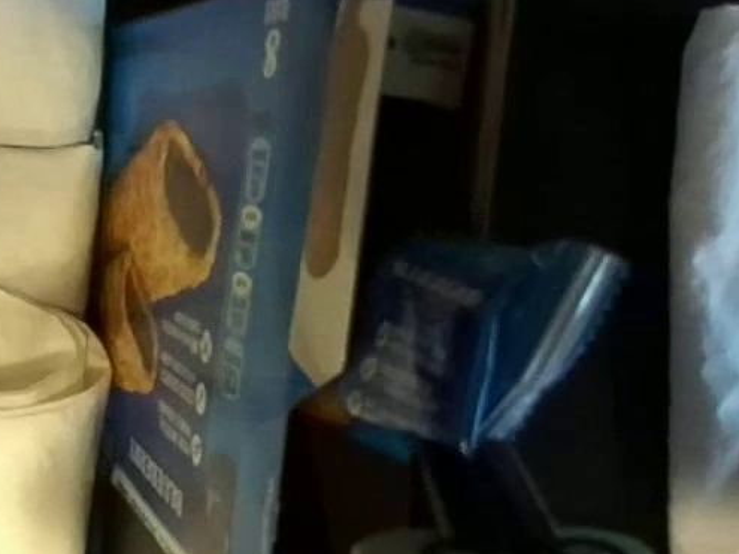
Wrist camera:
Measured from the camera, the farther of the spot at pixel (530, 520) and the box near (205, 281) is the box near (205, 281).
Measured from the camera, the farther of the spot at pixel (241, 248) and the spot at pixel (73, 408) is the spot at pixel (73, 408).
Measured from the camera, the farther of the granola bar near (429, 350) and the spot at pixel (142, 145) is the spot at pixel (142, 145).
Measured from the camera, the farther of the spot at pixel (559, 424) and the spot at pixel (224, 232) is the spot at pixel (559, 424).
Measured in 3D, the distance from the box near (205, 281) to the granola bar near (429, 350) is 7.6 cm.
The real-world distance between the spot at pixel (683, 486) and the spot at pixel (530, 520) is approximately 31.8 cm.
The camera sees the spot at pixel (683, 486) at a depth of 43.8 cm.
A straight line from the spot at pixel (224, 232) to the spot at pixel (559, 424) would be 23.7 cm long.
